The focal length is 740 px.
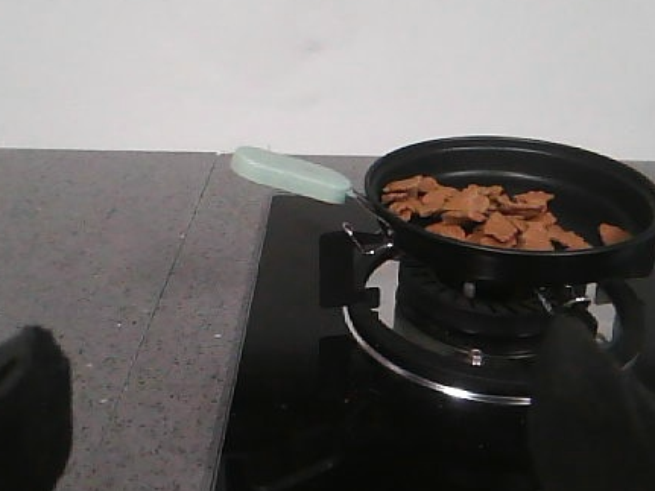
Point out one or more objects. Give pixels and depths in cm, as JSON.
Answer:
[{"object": "pale green handle", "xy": [292, 172], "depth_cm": 37.8}, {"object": "stove", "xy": [321, 424], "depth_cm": 38.2}, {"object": "meat", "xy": [488, 215], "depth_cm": 43.0}, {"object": "round black frying pan", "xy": [518, 204], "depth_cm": 42.7}]

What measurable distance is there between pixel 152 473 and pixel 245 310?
0.143 meters

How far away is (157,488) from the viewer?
0.347 m

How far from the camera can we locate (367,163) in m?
0.698

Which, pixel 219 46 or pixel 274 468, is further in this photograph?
pixel 219 46

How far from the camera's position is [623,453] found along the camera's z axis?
0.087 meters

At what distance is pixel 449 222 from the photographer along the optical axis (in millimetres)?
426

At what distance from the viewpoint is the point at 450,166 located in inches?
19.70

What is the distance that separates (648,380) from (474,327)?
3.94 inches

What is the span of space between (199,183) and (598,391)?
58.3 cm

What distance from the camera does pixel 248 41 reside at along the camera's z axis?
663mm

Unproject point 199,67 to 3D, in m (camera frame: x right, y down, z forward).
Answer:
(-0.116, -0.162, 0.675)

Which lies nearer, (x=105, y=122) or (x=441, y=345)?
(x=441, y=345)

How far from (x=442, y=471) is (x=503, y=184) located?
215 mm

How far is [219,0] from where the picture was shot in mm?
646

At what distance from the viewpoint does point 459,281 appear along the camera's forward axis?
436mm

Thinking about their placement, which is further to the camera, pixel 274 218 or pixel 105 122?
pixel 105 122

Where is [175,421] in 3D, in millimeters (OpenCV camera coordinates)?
(-78, 91, 387)
